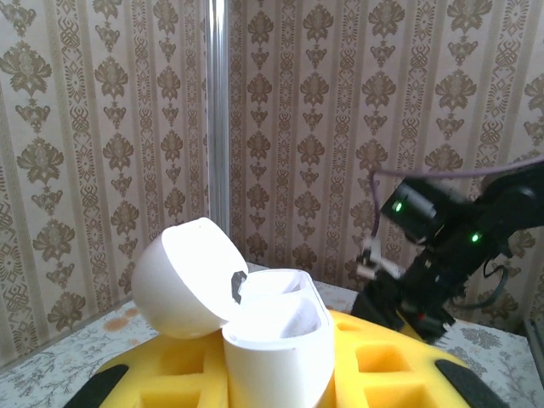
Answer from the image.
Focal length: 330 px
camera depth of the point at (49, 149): 52.8 cm
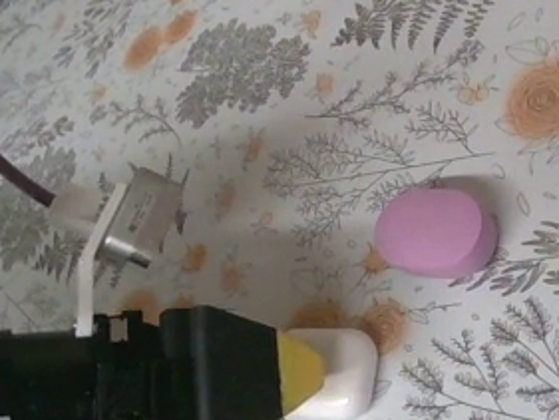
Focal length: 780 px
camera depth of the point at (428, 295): 38.2 cm
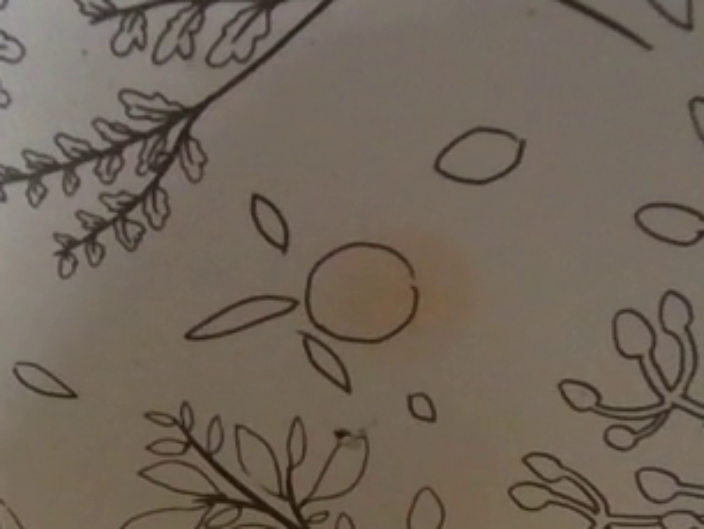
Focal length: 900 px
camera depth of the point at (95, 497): 7.8 cm
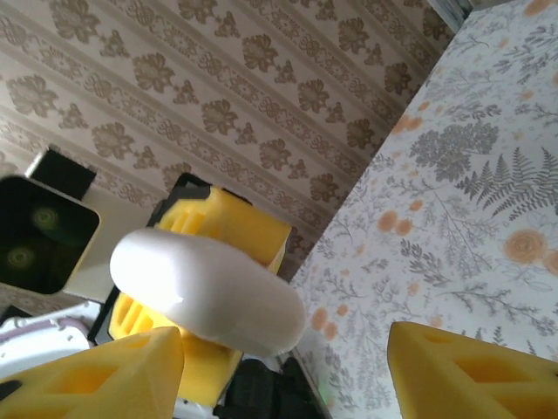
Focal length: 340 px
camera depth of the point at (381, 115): 74.8 cm
